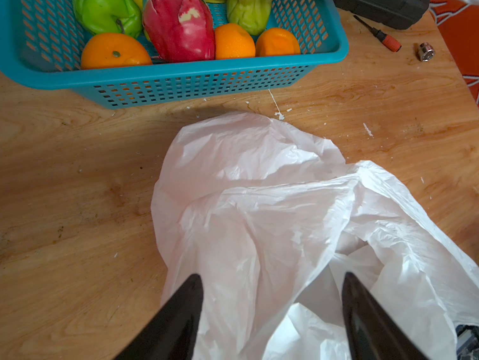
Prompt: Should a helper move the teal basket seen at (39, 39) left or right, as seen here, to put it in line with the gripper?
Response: Right

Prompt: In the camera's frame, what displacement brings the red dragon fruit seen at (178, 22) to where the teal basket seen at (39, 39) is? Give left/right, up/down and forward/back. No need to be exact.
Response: Left 111 millimetres, down 42 millimetres, back 44 millimetres

